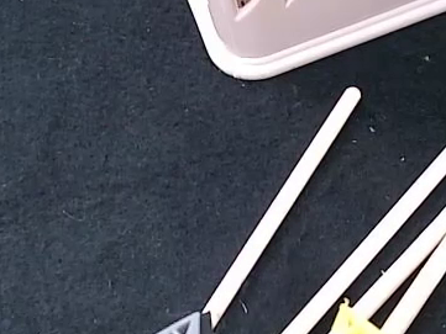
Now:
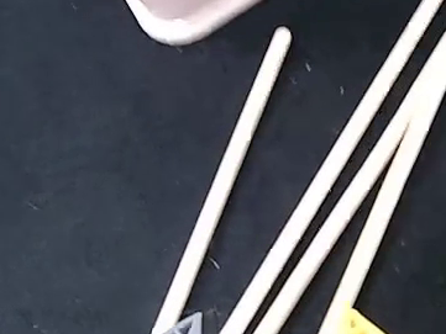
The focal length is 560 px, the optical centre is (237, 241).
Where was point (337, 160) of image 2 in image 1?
[386, 230]
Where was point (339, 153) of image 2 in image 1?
[390, 223]
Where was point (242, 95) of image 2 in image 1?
[301, 145]
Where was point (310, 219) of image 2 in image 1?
[349, 284]
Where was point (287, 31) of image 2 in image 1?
[357, 92]
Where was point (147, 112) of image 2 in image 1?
[202, 143]
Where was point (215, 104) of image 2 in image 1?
[272, 148]
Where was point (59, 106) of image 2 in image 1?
[113, 120]
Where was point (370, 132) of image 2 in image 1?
[425, 207]
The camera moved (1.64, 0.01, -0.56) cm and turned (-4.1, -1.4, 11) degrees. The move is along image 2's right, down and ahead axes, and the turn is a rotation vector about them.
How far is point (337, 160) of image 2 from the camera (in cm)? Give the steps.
Match in image 1: (386, 230)
Lens distortion: small
Without the rotation = (386, 230) rotated by (4.1, 1.4, -11) degrees = (393, 160)
Disparity in x = 393 - 337 = 56 px
Pixels from centre = 393 - 237 = 156 px
Depth = (focal length * move right - pixels from centre * move ahead) / disparity = (560 * 1.64 - 156 * (-0.56)) / 56 = (918.4 - (-87.36)) / 56 = 1005.76 / 56 = 18.0 cm
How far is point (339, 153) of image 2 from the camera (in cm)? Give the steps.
Match in image 1: (390, 223)
Lens distortion: small
Without the rotation = (390, 223) rotated by (4.1, 1.4, -11) degrees = (396, 152)
Disparity in x = 396 - 339 = 57 px
Pixels from centre = 396 - 237 = 159 px
Depth = (focal length * move right - pixels from centre * move ahead) / disparity = (560 * 1.64 - 159 * (-0.56)) / 57 = (918.4 - (-89.04)) / 57 = 1007.44 / 57 = 17.7 cm
